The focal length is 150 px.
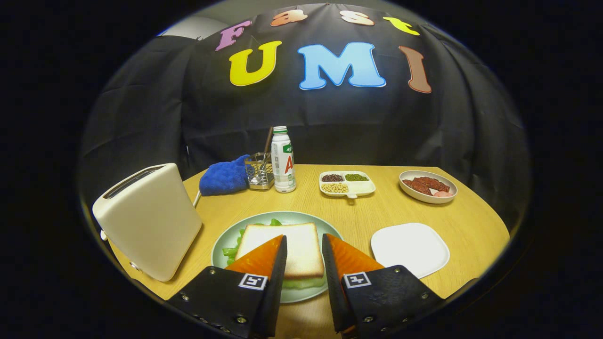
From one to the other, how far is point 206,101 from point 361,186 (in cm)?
95.9

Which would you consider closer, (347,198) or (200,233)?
(200,233)

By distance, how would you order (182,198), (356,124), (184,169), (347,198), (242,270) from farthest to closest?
(184,169), (356,124), (347,198), (182,198), (242,270)

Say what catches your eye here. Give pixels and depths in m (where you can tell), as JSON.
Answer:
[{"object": "fuzzy blue oven mitt", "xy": [224, 177], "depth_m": 0.451}, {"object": "light wooden table", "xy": [372, 209], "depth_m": 0.340}, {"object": "white plastic bottle", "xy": [283, 159], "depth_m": 0.418}, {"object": "flat white tray", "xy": [410, 249], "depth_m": 0.192}, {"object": "wire-mesh metal holder", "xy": [259, 170]}]

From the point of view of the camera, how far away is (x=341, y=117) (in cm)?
57.2

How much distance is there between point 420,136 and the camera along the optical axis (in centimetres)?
52.8

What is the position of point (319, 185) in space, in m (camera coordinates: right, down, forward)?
(0.042, 0.037, 0.492)

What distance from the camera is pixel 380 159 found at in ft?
2.040

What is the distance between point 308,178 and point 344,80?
479mm

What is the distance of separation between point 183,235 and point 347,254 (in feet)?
0.904

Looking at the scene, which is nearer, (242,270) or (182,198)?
(242,270)

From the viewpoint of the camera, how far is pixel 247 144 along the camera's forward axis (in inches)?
28.63

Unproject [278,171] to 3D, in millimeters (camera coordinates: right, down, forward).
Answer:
(-78, -15, 434)

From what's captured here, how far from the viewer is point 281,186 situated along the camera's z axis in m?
0.452

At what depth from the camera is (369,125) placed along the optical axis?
561 millimetres

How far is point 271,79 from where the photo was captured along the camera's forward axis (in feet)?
1.852

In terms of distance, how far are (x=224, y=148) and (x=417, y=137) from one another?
3.205ft

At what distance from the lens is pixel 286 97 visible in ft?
1.932
